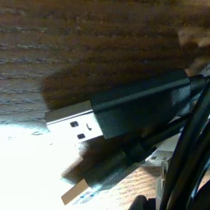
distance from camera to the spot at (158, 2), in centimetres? About 6.4 centimetres
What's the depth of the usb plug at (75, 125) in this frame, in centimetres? About 7.4 centimetres
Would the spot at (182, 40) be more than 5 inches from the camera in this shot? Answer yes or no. No
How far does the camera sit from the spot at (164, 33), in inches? About 2.7 inches
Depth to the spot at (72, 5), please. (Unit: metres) About 0.059 metres
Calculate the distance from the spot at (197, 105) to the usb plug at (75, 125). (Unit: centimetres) About 3.5 centimetres
